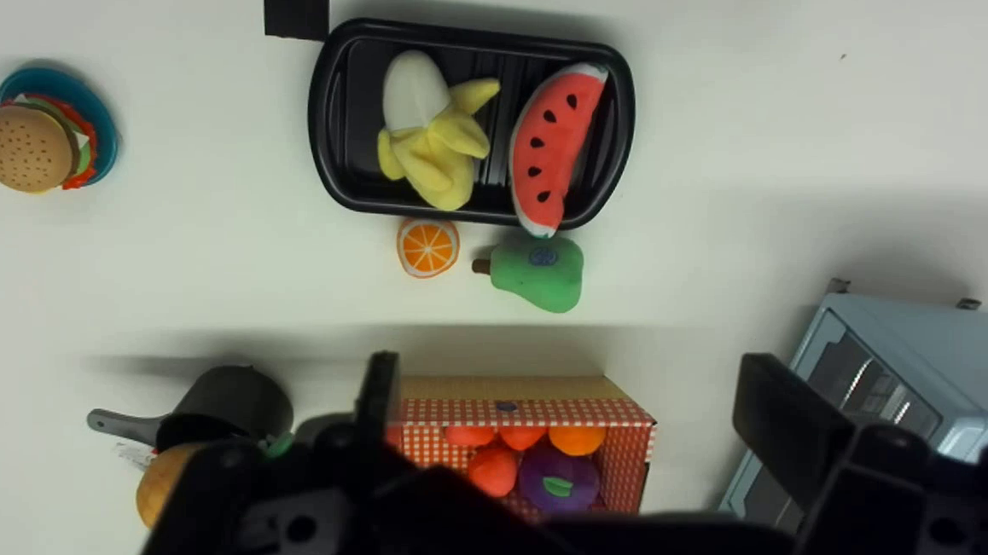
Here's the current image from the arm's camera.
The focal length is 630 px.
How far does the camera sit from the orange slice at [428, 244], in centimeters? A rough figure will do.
54 cm.
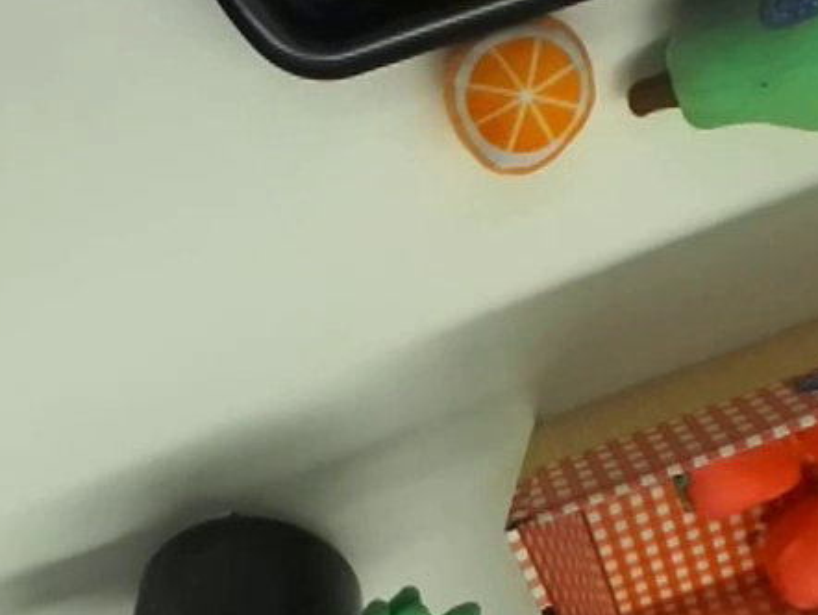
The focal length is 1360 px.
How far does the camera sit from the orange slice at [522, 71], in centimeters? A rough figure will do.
50 cm.
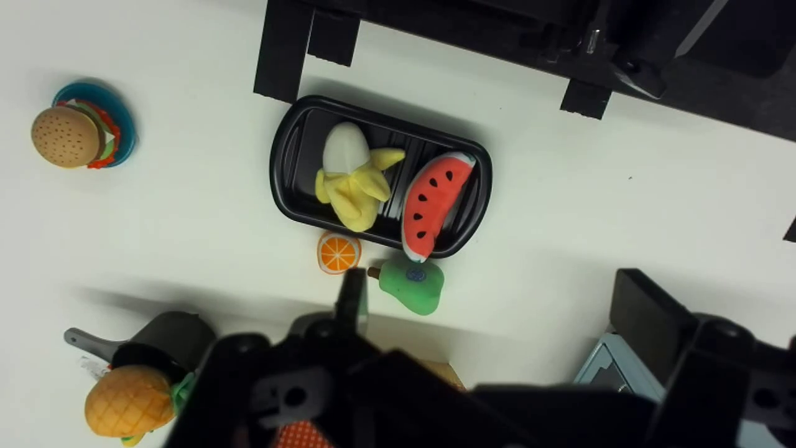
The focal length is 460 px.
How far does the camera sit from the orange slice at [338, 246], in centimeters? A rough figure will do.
56 cm.
